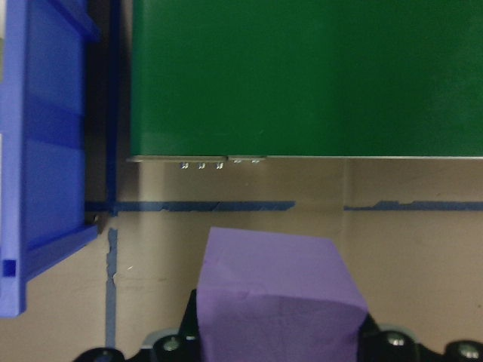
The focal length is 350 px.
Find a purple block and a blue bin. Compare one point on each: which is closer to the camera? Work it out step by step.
Purple block: pixel (281, 299), depth ≈ 11.8 cm
Blue bin: pixel (47, 32), depth ≈ 25.0 cm
Compare the depths: 11.8 < 25.0
Closer to the camera: purple block
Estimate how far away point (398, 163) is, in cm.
36.5
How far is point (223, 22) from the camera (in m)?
0.285
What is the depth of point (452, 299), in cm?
37.2
